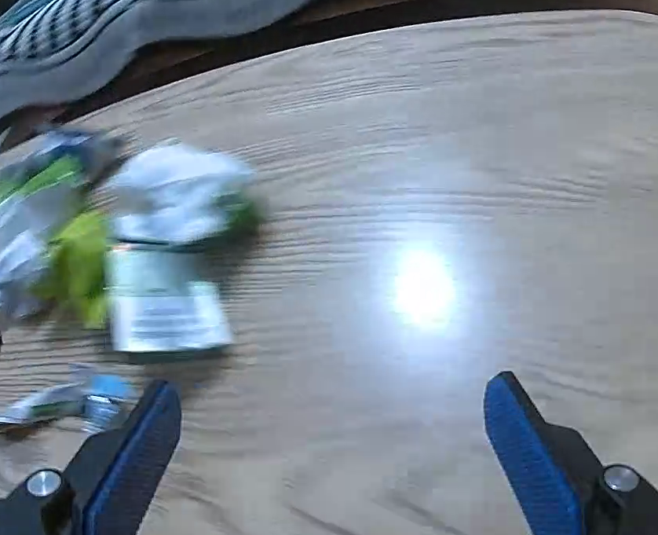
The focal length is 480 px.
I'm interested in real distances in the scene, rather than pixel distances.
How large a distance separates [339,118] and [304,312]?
16.0 centimetres

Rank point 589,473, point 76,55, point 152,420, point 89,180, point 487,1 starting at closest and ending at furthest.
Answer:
1. point 589,473
2. point 152,420
3. point 89,180
4. point 487,1
5. point 76,55

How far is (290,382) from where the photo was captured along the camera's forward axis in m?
0.225

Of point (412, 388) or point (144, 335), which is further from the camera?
point (144, 335)

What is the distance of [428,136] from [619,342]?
0.579ft

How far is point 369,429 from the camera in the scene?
201 millimetres

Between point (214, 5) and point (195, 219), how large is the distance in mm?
719

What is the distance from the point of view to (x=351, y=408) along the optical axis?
20.9 cm

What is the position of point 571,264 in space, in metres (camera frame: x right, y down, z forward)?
(0.120, -0.001, 0.218)

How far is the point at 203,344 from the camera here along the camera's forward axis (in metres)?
0.237

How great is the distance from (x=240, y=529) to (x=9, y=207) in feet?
1.063

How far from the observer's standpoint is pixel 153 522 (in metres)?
0.198

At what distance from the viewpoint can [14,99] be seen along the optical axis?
92.2 cm

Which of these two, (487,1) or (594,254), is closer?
(594,254)

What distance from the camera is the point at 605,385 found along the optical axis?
17.9cm

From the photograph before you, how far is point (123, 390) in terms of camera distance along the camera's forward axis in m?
0.221

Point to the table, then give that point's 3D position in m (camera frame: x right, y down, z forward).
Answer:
[568,218], at (0.127, -0.026, 0.234)

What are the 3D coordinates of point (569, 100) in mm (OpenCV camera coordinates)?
(164, -113, 286)
